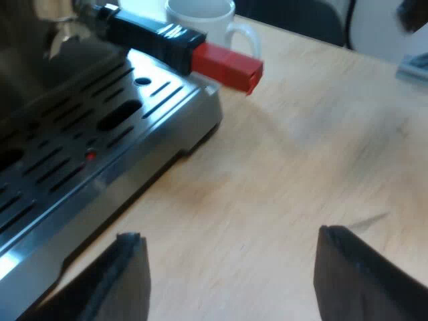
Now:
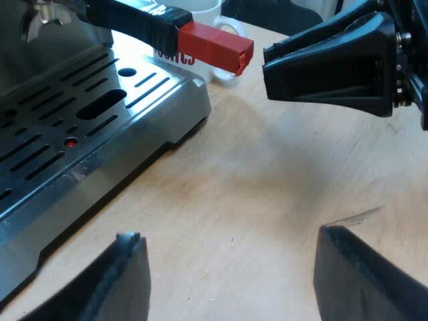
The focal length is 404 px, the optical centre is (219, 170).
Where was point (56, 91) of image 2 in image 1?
[76, 102]
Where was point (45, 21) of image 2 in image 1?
[66, 38]
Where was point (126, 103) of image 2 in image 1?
[141, 113]
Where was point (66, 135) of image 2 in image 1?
[86, 147]
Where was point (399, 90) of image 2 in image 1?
moved
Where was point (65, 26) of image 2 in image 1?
[84, 40]
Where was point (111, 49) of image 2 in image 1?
[126, 57]
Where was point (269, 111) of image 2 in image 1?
[280, 114]
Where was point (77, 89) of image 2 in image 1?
[95, 100]
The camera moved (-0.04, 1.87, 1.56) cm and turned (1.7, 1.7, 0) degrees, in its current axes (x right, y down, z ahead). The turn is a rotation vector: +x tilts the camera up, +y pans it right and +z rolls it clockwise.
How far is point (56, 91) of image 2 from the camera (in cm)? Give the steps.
Match in image 1: (76, 102)
Lens distortion: small
Corrected for the turn = (76, 102) rotated by (-1.7, -1.7, 0) degrees = (63, 114)
Shift in y = 114 − 91 = 23 px
Pixels from centre = 114 − 170 = -56 px
Depth = (focal length × move down − pixels from centre × move ahead) / shift = (404 × 1.87 − (-56) × 1.56) / 23 = (755.48 − (-87.36)) / 23 = 842.84 / 23 = 36.6 cm
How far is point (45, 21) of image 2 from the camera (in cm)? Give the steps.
Match in image 1: (66, 38)
Lens distortion: small
Corrected for the turn = (66, 38) rotated by (-1.7, -1.7, 0) degrees = (54, 50)
Shift in y = 50 − 21 = 29 px
Pixels from centre = 50 − 170 = -120 px
Depth = (focal length × move down − pixels from centre × move ahead) / shift = (404 × 1.87 − (-120) × 1.56) / 29 = (755.48 − (-187.2)) / 29 = 942.68 / 29 = 32.5 cm
